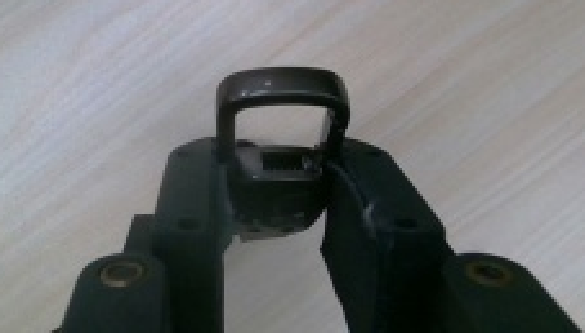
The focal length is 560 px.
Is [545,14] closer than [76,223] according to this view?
No

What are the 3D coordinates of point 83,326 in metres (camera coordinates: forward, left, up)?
(0.060, 0.023, -0.018)

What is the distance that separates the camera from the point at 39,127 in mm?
214

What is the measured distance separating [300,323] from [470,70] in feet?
0.425

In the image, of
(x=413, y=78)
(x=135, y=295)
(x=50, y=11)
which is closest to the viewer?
(x=135, y=295)

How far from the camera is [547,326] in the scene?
6.7 cm

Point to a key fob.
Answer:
(282, 151)

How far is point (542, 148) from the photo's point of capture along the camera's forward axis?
0.257 m

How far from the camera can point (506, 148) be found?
25.4 cm

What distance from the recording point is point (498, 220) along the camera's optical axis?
0.256m

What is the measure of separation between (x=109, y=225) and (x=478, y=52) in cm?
17.2

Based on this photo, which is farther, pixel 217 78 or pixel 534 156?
pixel 534 156

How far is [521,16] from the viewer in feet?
0.823

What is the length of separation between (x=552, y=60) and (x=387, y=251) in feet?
0.691

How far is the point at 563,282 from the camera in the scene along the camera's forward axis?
264 millimetres

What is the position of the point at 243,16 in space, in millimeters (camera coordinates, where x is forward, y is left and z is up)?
(227, 21, 62)

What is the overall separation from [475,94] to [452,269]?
0.187 m

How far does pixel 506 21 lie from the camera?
0.250 m
